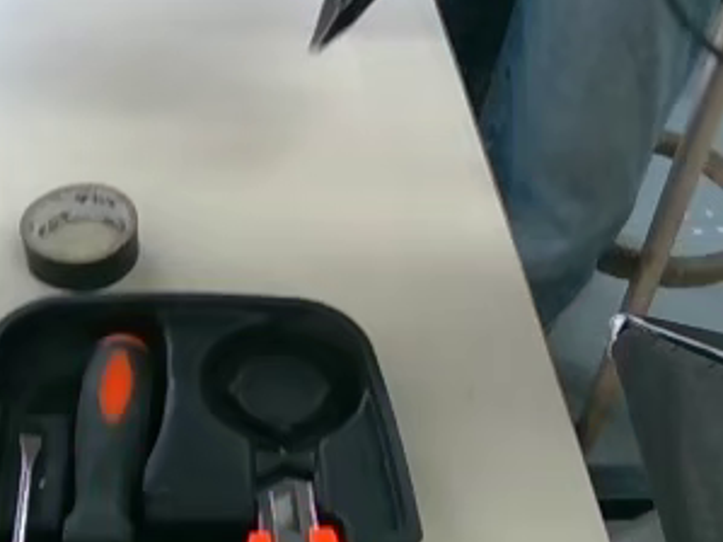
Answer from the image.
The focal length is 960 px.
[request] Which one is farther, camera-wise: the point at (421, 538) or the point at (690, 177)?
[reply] That's the point at (690, 177).
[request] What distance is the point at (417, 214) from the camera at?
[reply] Somewhere near 43.6 centimetres.
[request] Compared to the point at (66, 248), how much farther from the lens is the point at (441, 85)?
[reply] 13.4 centimetres.
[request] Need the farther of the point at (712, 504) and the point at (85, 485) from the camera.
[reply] I'd go with the point at (85, 485).
